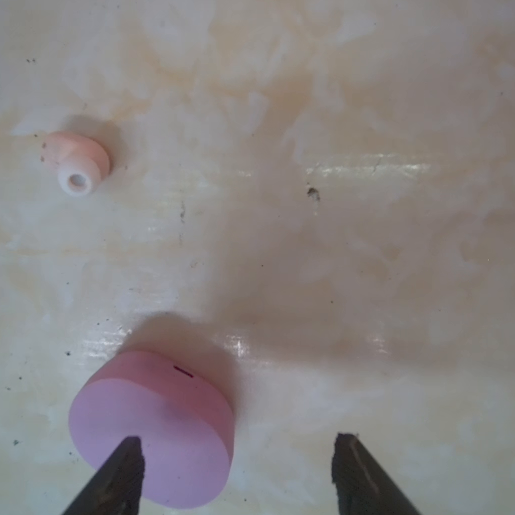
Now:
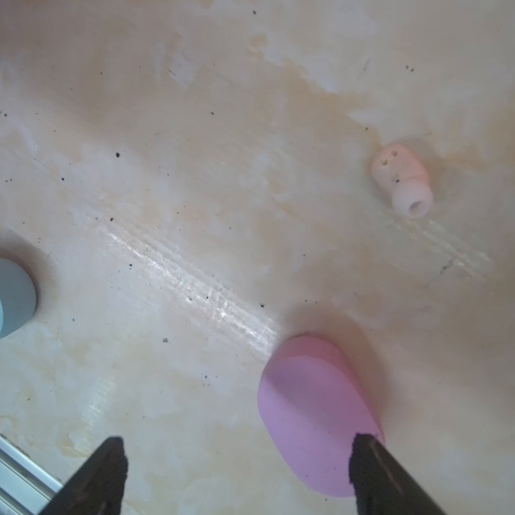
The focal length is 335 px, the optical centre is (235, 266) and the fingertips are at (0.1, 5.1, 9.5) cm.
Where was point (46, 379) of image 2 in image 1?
out of view
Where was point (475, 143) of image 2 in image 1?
[126, 88]
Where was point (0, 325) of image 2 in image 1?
out of view
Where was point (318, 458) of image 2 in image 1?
[190, 472]
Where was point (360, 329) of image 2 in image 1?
[158, 318]
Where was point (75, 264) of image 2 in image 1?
out of view
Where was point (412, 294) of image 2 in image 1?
[174, 257]
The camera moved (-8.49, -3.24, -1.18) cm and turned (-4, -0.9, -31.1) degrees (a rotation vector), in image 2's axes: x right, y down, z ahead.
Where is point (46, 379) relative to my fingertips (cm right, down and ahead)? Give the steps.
In image 1: out of view, so can't triangulate
Depth by eye ≈ 19.7 cm
Right of the camera ≈ -11.2 cm
Down from the camera ≈ 6.2 cm
From the fingertips = (right, down, depth) − fingertips = (-11.2, 6.2, 19.7) − (0.1, 5.1, 9.5) = (-11.3, 1.1, 10.2) cm
Between the fingers? no
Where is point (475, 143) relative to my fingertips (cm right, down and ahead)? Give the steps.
In image 1: (126, 88)
Lens distortion: small
With the camera's turn undone = (126, 88) rotated by (4, 0.9, 31.1) degrees = (245, 27)
Parallax in x = 245 − 475 = -230 px
Pixels from centre = 245 − 235 = 10 px
Depth = (focal length × move right − pixels from centre × move ahead) / parallax = (335 × (-8.49) − 10 × (-1.18)) / (-230) = (-2844.15 − (-11.8)) / (-230) = -2832.35 / (-230) = 12.3 cm
Right of the camera ≈ 8.9 cm
Down from the camera ≈ -4.2 cm
From the fingertips = (right, down, depth) − fingertips = (8.9, -4.2, 12.3) − (0.1, 5.1, 9.5) = (8.8, -9.3, 2.8) cm
Between the fingers? no
